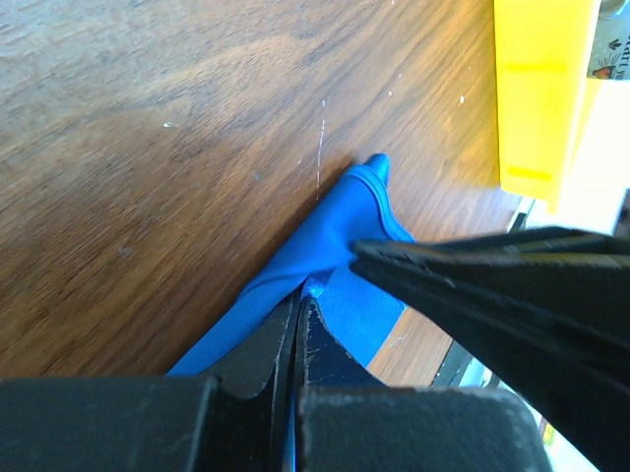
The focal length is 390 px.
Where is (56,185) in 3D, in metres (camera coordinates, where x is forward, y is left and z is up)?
(0.082, 0.057, 0.012)

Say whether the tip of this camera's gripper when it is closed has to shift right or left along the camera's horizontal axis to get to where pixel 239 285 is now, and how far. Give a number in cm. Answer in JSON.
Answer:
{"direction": "left", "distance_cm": 2.1}

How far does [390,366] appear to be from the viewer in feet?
0.948

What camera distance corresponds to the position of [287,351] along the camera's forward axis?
3.53 inches

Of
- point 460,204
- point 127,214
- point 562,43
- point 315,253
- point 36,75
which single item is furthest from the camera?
point 460,204

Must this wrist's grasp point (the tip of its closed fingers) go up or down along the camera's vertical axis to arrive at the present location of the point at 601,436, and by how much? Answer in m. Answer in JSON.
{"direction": "down", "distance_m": 0.018}

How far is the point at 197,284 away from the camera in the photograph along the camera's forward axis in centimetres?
12.0

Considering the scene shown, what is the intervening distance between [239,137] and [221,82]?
1.7 centimetres

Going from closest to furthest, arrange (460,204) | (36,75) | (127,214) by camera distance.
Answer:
(36,75) → (127,214) → (460,204)

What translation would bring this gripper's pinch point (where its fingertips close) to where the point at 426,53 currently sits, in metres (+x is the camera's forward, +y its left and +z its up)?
(0.055, -0.064, 0.124)

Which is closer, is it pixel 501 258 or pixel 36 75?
pixel 36 75

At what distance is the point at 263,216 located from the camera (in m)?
0.136

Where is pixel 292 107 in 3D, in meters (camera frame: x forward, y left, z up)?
(0.134, 0.010, 0.046)

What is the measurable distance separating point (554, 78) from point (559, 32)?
0.035 metres

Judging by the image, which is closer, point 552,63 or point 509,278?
point 509,278

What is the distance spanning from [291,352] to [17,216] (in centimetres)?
6.5

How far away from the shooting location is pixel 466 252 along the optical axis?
0.138 meters

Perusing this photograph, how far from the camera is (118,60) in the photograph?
85 mm

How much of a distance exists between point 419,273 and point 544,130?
0.273 m

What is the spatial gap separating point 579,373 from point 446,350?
370 millimetres

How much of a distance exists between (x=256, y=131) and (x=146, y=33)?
42 millimetres

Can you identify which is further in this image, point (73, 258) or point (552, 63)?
point (552, 63)

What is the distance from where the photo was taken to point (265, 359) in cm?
8.4

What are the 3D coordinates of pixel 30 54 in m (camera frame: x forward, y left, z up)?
(0.073, 0.056, 0.035)

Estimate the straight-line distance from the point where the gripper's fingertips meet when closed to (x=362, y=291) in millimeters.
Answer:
36

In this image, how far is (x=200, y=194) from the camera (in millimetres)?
112

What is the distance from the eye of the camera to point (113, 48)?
0.275 ft
